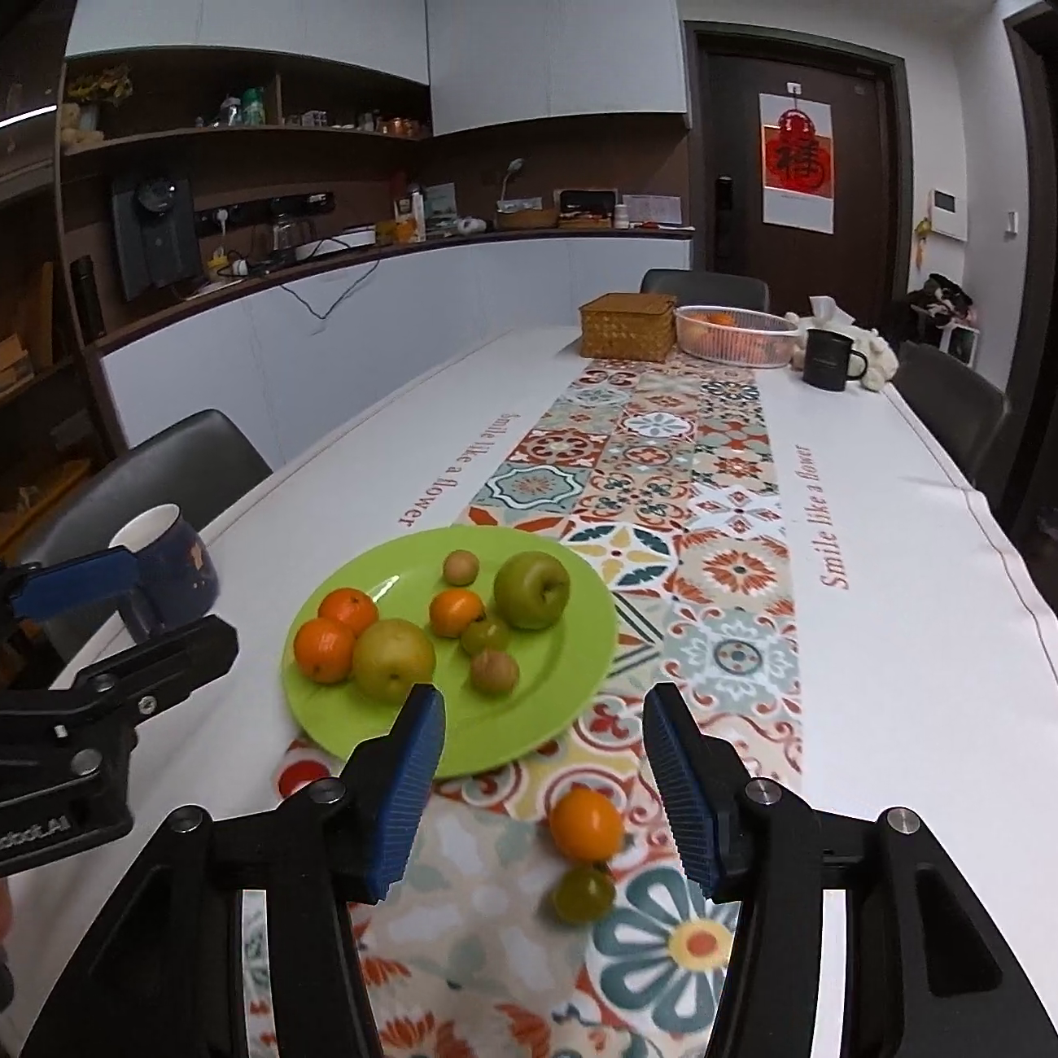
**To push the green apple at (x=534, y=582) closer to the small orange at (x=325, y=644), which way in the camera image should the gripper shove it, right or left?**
left

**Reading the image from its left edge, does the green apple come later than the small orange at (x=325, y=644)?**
yes

